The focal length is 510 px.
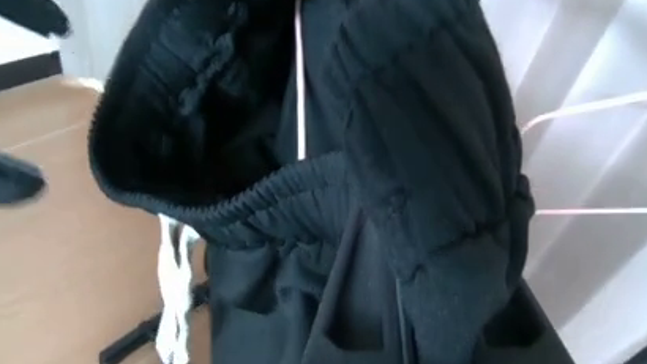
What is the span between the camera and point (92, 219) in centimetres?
153.0

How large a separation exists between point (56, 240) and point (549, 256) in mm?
1282

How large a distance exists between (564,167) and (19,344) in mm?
1244

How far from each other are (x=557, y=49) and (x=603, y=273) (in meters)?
0.38

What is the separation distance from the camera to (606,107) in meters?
0.67

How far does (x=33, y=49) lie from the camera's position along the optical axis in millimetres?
1830

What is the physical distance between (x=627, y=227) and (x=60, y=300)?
51.00 inches

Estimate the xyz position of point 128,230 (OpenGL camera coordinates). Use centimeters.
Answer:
(-56.2, -14.5, -152.8)

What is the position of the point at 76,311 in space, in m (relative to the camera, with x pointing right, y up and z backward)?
(-0.615, -0.326, -1.311)

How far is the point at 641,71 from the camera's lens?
2.016 feet

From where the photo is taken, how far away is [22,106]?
5.965 feet

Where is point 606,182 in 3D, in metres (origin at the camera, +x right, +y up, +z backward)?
(0.425, 0.001, -0.715)

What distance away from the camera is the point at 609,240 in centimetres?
75.1

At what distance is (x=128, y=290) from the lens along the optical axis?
1385 millimetres

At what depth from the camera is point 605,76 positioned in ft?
2.12

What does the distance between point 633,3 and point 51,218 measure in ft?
4.93

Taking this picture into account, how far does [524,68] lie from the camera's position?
0.72m
